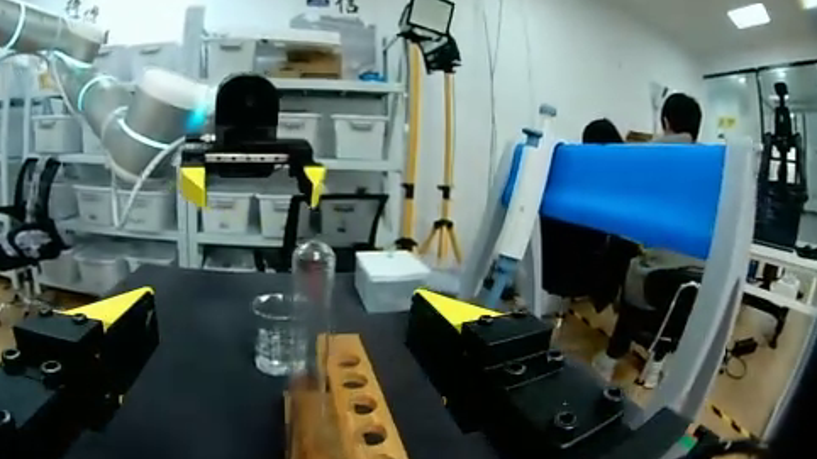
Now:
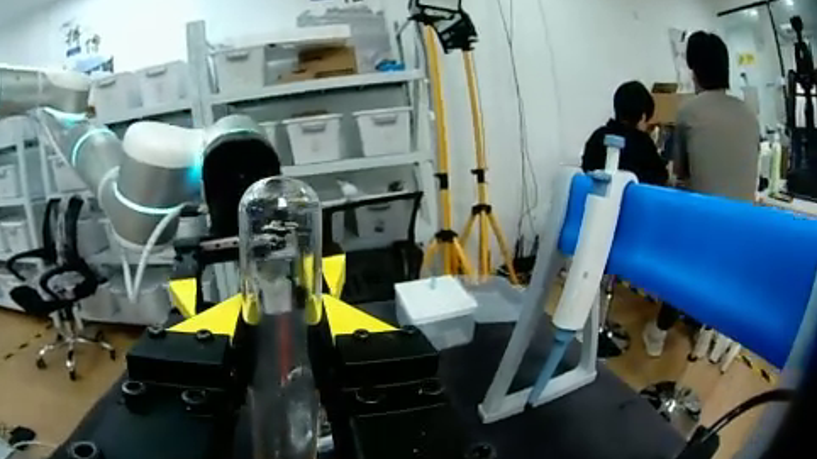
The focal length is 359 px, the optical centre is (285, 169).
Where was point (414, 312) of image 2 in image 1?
[372, 271]
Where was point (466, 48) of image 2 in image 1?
[449, 70]
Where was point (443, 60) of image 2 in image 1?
[424, 78]
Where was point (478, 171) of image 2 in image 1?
[444, 188]
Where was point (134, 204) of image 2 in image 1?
[138, 135]
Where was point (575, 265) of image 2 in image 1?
[513, 202]
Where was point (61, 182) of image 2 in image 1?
[41, 142]
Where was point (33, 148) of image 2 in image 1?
[17, 107]
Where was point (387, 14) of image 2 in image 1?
[377, 29]
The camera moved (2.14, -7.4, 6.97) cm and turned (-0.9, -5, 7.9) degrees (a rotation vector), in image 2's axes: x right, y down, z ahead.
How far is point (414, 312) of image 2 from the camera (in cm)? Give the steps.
In image 1: (372, 271)
Lens distortion: too large to triangulate
Depth by eye ~ 45.4 cm
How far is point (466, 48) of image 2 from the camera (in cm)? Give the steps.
In image 1: (449, 70)
Lens distortion: too large to triangulate
Depth by eye ~ 168.3 cm
